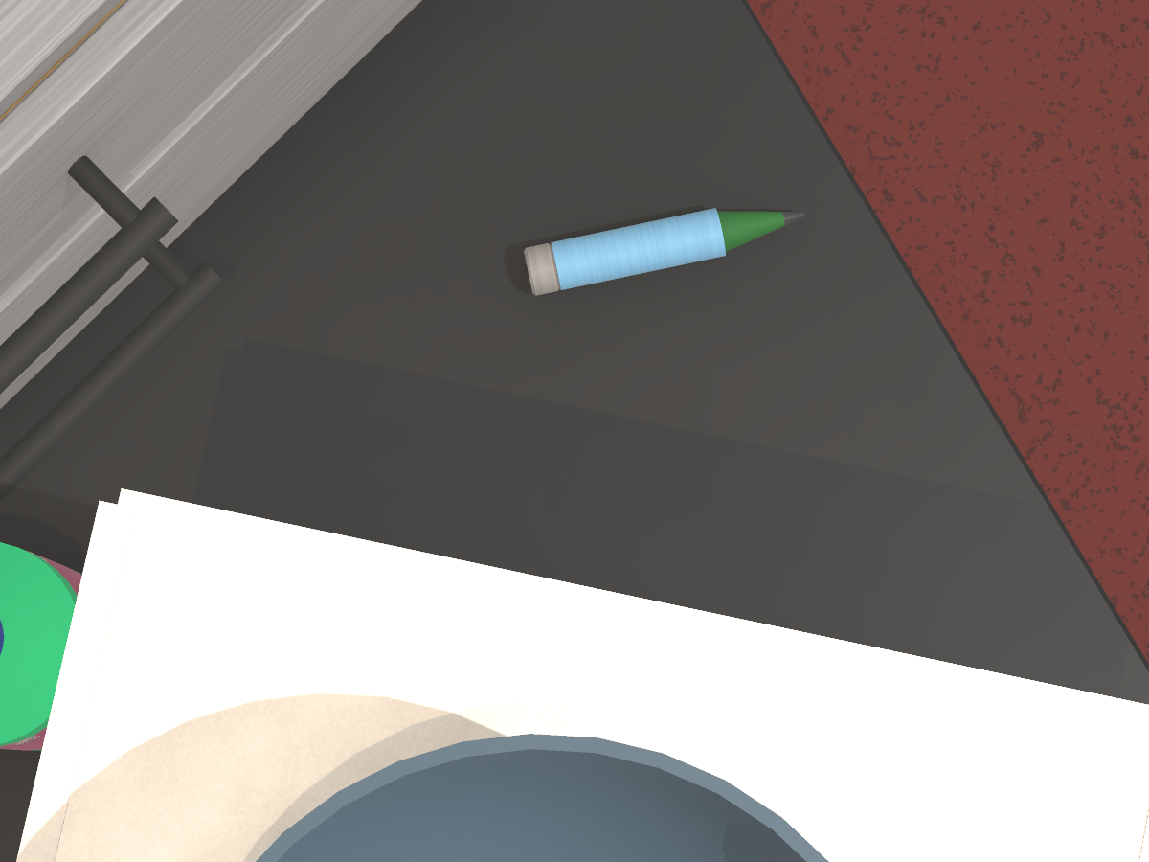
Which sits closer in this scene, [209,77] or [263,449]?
[209,77]

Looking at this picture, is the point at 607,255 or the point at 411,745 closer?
the point at 411,745

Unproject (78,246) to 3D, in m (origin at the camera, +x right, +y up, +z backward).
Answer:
(-0.168, 0.062, -1.018)

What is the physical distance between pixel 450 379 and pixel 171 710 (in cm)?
49.0

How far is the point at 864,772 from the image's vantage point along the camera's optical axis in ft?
2.08

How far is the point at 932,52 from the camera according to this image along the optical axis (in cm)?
180.3

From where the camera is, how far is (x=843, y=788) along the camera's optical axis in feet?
2.08

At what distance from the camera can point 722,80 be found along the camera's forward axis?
113.0 cm

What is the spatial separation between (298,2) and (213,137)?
7.1 centimetres

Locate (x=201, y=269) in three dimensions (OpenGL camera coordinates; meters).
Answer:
(-0.130, 0.056, -1.054)

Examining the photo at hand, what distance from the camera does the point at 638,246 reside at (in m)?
1.10

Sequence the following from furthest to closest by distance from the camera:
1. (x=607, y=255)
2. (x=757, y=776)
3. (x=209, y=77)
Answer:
(x=607, y=255) > (x=209, y=77) > (x=757, y=776)

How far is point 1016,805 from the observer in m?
0.63

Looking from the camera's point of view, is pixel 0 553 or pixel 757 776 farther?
pixel 0 553

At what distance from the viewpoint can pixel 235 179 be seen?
1112mm

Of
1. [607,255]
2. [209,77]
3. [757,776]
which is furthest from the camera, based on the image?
[607,255]

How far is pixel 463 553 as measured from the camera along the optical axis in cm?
111.0

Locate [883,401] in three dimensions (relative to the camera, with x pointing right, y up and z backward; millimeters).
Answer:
(114, 11, -1116)

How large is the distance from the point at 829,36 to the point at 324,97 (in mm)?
726

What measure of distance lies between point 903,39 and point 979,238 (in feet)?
0.42

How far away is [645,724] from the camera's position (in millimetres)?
634

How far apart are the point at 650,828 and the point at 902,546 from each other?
513mm

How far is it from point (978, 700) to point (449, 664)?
0.366 feet
